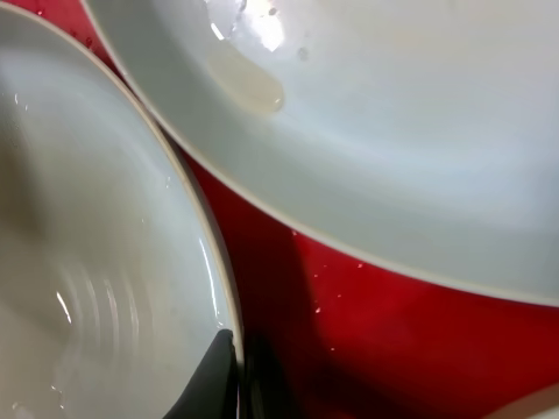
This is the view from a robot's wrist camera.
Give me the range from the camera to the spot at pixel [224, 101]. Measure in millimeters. 86
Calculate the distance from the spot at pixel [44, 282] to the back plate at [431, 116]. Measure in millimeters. 119
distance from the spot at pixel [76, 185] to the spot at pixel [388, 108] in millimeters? 86
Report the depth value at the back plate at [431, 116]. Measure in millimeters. 76
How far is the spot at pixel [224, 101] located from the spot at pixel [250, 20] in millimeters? 19
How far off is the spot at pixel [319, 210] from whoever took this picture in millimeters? 74
